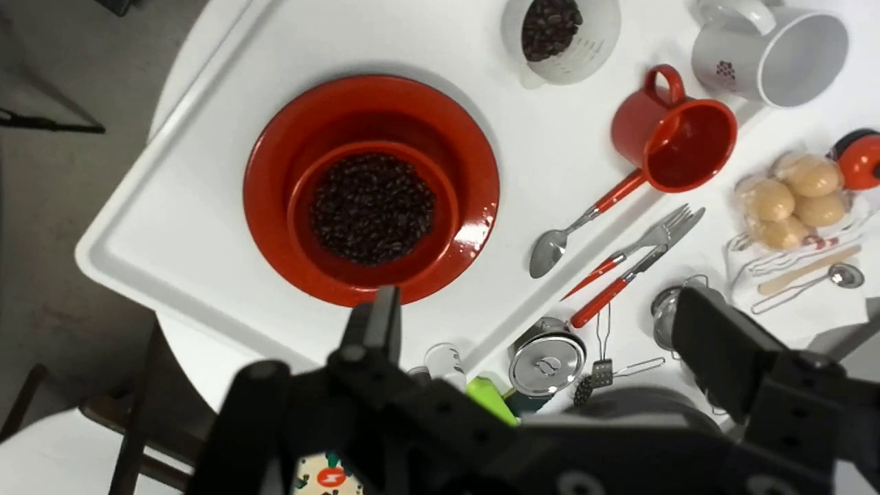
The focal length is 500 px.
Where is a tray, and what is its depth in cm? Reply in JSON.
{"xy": [166, 248], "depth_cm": 53.7}
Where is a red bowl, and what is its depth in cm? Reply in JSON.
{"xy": [365, 277], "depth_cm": 55.2}
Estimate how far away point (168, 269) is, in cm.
55.0
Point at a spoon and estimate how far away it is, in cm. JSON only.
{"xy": [844, 276], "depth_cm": 68.1}
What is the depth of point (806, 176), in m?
0.569
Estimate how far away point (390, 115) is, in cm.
48.5
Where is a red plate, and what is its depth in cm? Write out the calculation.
Location: (365, 108)
Endpoints: (243, 198), (498, 182)
Span in the image = sqrt((498 - 243)^2 + (198 - 182)^2) = 256 px
True span ≈ 26.2 cm
Distance = focal length * true span / span in the image = 500 * 26.2 / 256 = 51.2 cm
